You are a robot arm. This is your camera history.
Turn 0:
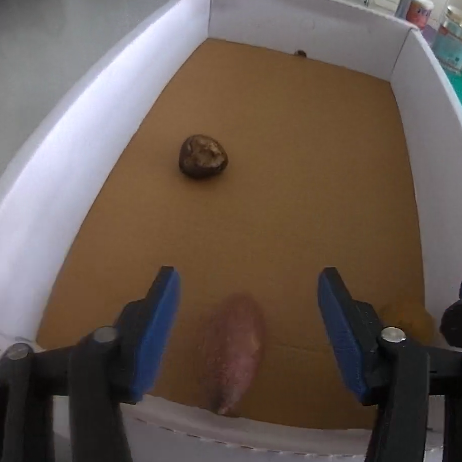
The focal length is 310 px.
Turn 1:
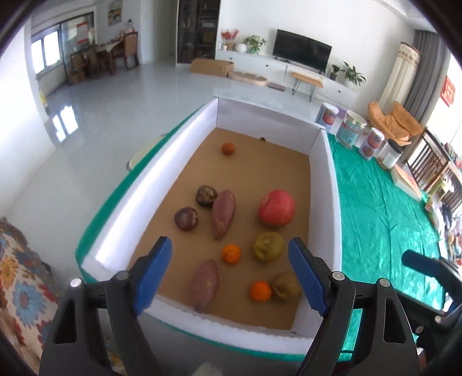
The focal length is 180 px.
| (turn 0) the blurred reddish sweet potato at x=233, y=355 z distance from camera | 155 millimeters |
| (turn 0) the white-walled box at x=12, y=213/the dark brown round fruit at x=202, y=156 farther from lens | The dark brown round fruit |
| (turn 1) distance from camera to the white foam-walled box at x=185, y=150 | 356 millimeters |
